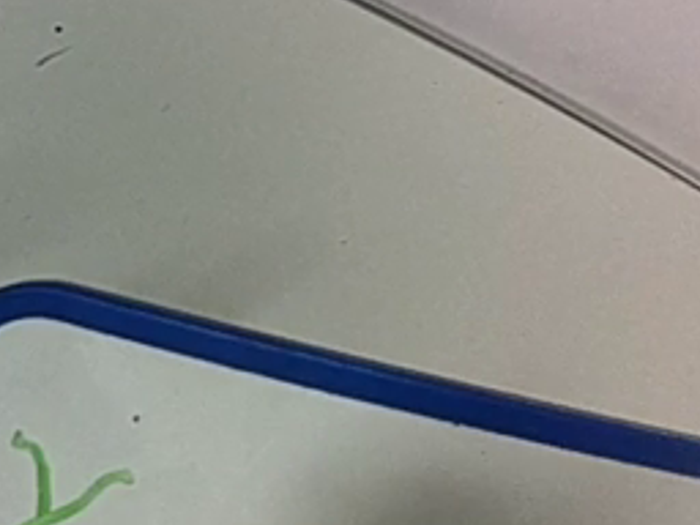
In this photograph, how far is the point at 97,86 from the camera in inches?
19.79

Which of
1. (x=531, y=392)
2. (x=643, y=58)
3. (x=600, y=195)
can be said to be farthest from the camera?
(x=643, y=58)

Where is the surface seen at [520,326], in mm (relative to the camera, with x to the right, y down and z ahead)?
(78, 29, 426)

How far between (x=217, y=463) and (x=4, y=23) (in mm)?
465

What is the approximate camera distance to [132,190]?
1.464 feet

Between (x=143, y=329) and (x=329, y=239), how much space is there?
0.996 feet

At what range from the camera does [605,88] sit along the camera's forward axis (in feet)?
1.883

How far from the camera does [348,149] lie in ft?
1.631

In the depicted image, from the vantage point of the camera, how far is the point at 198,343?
0.143m

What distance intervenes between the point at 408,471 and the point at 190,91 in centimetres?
40.1

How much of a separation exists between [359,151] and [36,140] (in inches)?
6.66

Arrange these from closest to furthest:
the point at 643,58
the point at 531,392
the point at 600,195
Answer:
the point at 531,392 < the point at 600,195 < the point at 643,58

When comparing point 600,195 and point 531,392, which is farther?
point 600,195

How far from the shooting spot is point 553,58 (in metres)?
0.587

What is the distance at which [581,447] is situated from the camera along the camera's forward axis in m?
0.140

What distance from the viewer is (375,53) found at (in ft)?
1.860

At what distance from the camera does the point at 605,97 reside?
57.6cm

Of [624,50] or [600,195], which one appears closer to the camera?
[600,195]

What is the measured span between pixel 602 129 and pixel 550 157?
0.240 feet

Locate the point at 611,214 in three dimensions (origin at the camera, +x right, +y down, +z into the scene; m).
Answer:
(0.140, -0.024, 0.493)

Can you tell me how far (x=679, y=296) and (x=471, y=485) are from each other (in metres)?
0.347

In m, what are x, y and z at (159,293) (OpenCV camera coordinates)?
(-0.082, 0.014, 0.402)
